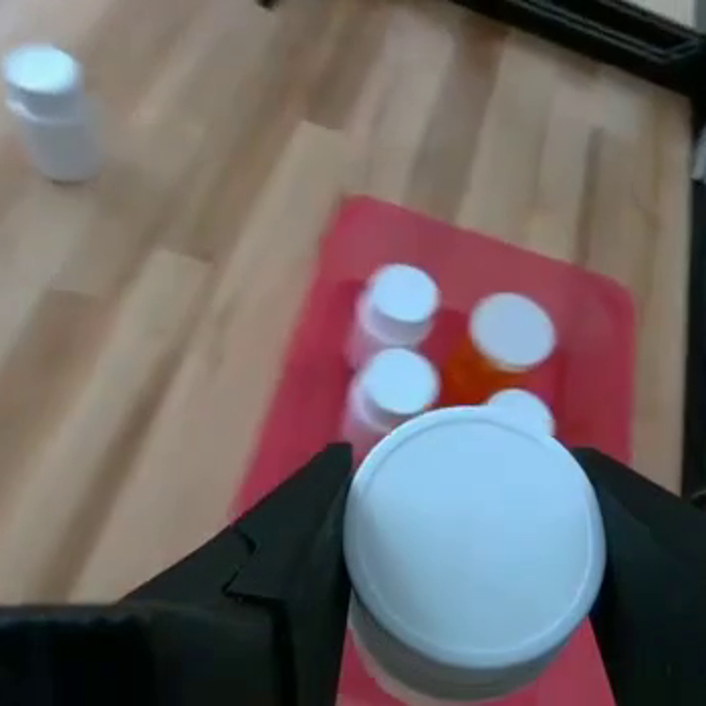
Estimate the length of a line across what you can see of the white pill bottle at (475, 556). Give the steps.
Actual size ≈ 3.5 cm
Edge pixels: (347, 567), (604, 546)
Size in pixels = √((604 - 347)² + (567 - 546)²) = 258 px
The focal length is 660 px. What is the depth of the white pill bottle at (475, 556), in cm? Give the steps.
Distance = focal length · actual size / size in pixels = 660 · 3.5 / 258 = 9.0 cm
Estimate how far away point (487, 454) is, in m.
0.093
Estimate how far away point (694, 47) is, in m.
0.587
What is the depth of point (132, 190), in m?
0.422
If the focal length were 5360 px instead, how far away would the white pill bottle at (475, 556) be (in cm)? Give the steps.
Distance = focal length · actual size / size in pixels = 5360 · 3.5 / 258 = 72.7 cm
